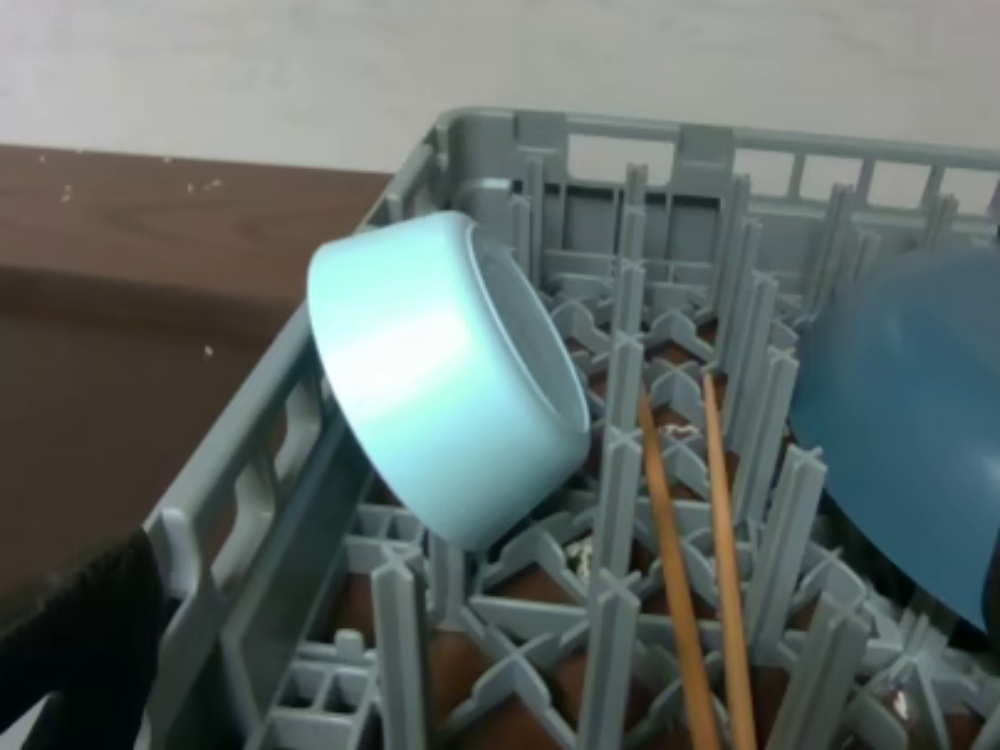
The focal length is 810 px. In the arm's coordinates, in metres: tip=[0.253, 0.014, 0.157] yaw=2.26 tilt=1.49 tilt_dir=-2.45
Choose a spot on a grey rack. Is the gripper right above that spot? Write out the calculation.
Grey rack: pixel (664, 251)
Where the gripper would land: below the picture
Gap right in the picture ≈ 0.054 m
Gap up in the picture ≈ 0.372 m
Picture right, in the arm's axes = (cos(yaw), sin(yaw)) = (cos(2.26), sin(2.26)) = (-0.636, 0.772)
Picture up, in the arm's axes = (-sin(yaw), cos(yaw)) = (-0.772, -0.636)
Move = gap right * picture right + gap up * picture up = 0.054 * (-0.636, 0.772) + 0.372 * (-0.772, -0.636) = (-0.322, -0.195) m
Target = tip + move = (0.253, 0.014) + (-0.322, -0.195) = (-0.069, -0.181) m
Distance to move = sqrt((-0.322)^2 + (-0.195)^2) = 0.376 m
Lined up (within 0.02 m)? 0.376 >= 0.02, so no
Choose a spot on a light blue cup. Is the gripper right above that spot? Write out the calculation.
Light blue cup: pixel (444, 355)
Where the gripper would land: below the picture
Gap right in the picture ≈ -0.037 m
Gap up in the picture ≈ 0.128 m
Picture right, in the arm's axes = (cos(yaw), sin(yaw)) = (cos(2.26), sin(2.26)) = (-0.636, 0.772)
Picture up, in the arm's axes = (-sin(yaw), cos(yaw)) = (-0.772, -0.636)
Move = gap right * picture right + gap up * picture up = -0.037 * (-0.636, 0.772) + 0.128 * (-0.772, -0.636) = (-0.075, -0.110) m
Target = tip + move = (0.253, 0.014) + (-0.075, -0.110) = (0.178, -0.096) m
Distance to move = sqrt((-0.075)^2 + (-0.110)^2) = 0.133 m
Lined up (within 0.02 m)? 0.133 >= 0.02, so no
